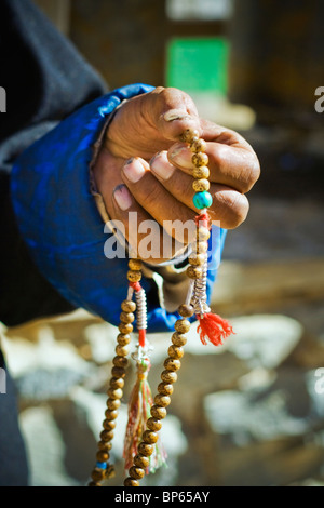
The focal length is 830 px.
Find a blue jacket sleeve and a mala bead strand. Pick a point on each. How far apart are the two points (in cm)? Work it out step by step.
Blue jacket sleeve: pixel (78, 214), depth: about 53.8 cm
Mala bead strand: pixel (117, 381), depth: about 53.0 cm
Difference in the image plane: about 11.0 cm
Depth difference = 53.8 - 53.0 = 0.8 cm
Total distance = sqrt(difference in the image plane^2 + depth difference^2) = sqrt(11.0^2 + 0.8^2) = 11.0 cm
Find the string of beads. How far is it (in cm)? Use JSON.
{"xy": [177, 337], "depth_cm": 48.8}
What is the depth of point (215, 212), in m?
0.464
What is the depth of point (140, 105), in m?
0.490
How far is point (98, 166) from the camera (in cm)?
53.9
